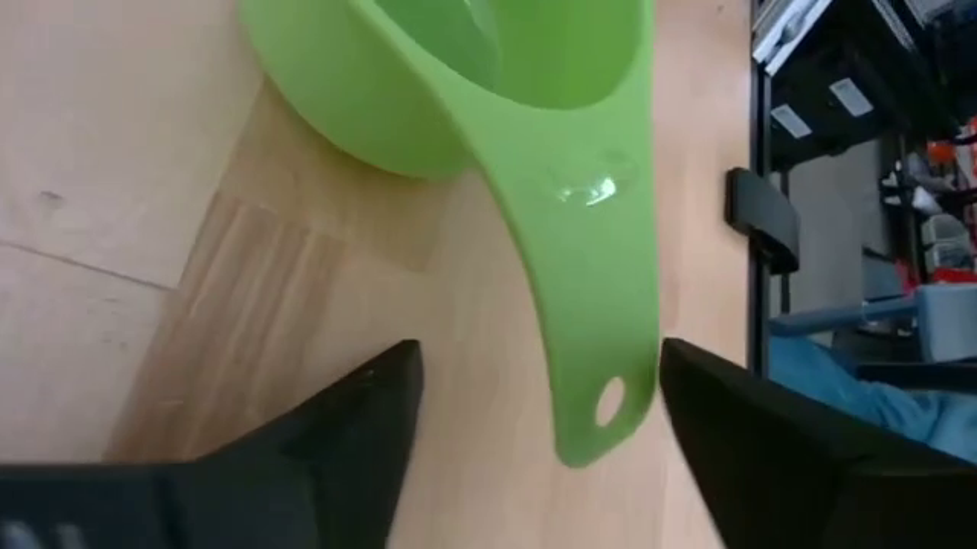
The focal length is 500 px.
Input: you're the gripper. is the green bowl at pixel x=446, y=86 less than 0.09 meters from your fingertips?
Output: Yes.
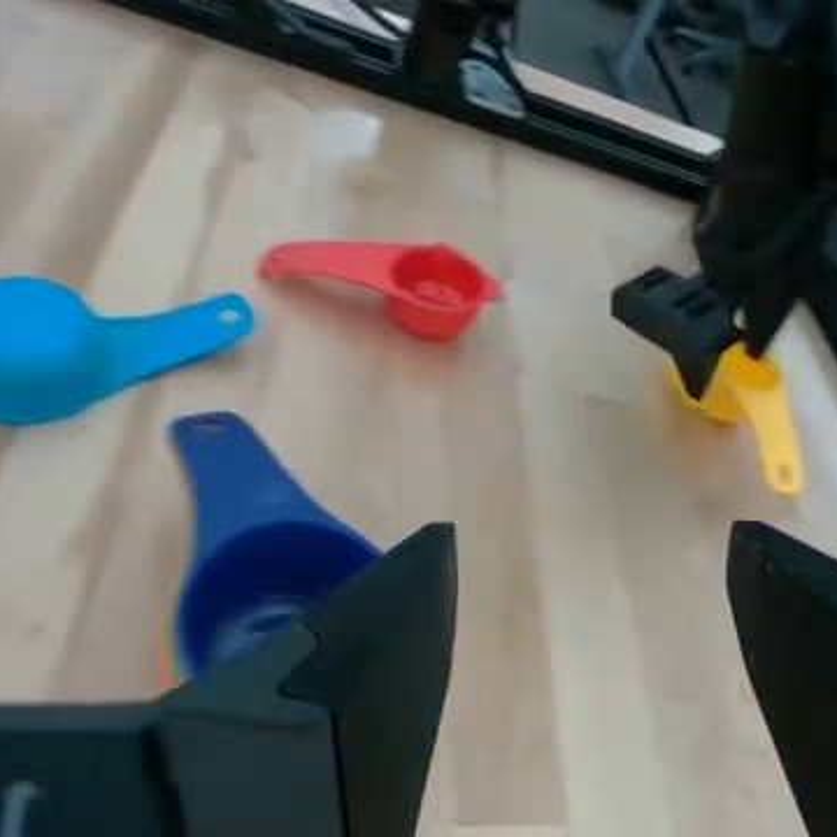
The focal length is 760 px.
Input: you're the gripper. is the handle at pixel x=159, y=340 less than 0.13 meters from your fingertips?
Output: No.
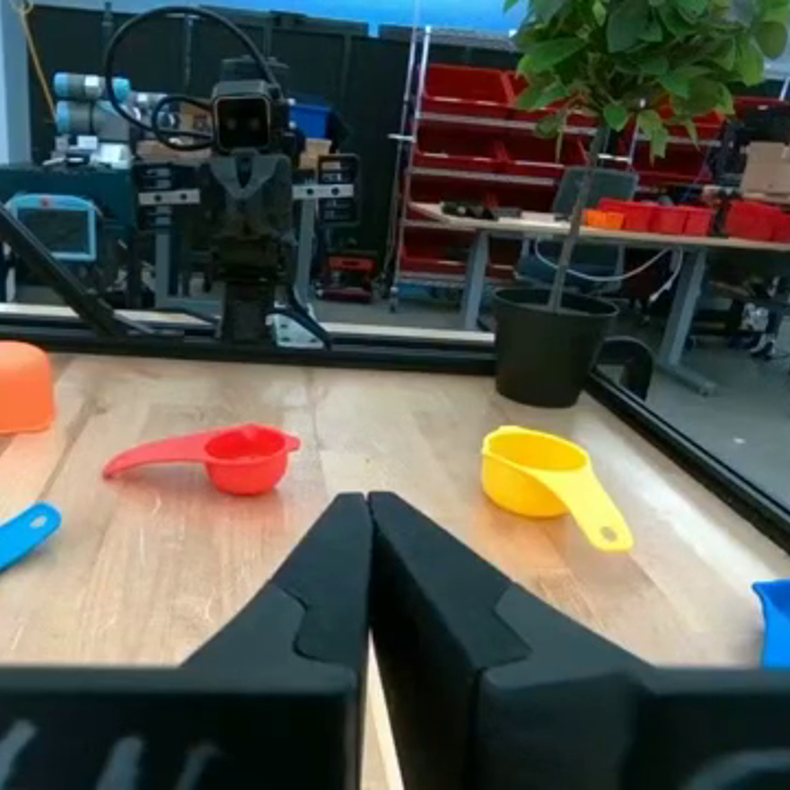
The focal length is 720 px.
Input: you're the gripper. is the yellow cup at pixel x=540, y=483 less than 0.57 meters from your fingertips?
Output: Yes.
